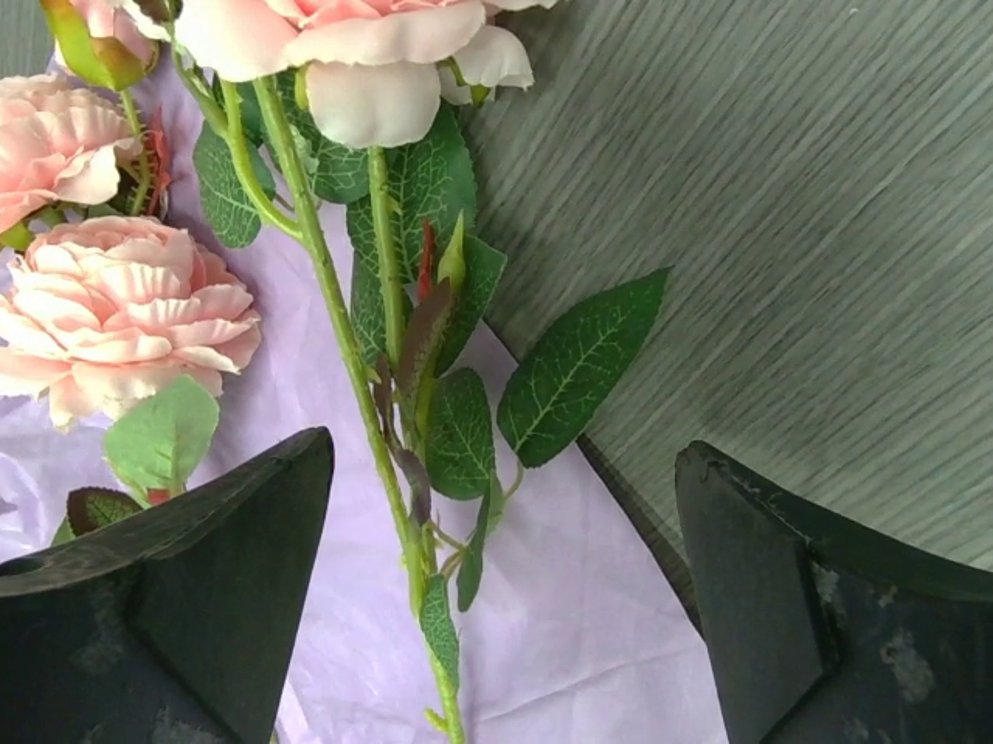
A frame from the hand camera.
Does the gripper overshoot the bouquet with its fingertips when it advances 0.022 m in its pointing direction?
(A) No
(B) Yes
A
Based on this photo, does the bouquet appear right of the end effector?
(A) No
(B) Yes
A
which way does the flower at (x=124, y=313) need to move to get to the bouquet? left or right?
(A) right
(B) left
A
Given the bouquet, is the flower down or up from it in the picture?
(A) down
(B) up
A
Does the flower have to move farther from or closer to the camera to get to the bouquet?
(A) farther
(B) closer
B
